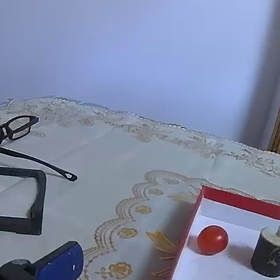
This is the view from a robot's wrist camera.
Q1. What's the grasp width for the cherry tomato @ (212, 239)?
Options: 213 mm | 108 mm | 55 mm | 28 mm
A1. 28 mm

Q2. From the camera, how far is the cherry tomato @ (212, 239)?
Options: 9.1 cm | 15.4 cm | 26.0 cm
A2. 26.0 cm

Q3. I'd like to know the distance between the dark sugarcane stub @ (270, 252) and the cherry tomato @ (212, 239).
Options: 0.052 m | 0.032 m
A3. 0.052 m

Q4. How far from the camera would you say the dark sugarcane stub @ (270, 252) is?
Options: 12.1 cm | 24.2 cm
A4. 24.2 cm

